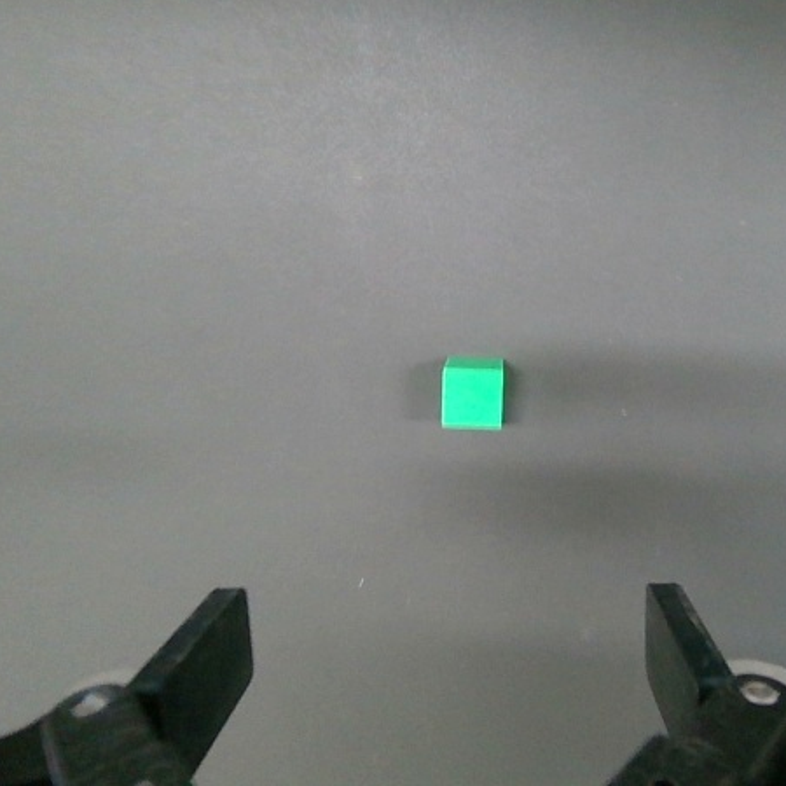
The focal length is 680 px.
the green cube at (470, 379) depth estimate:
40 centimetres
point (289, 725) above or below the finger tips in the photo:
below
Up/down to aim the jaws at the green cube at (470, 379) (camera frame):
up
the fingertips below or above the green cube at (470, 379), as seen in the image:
below
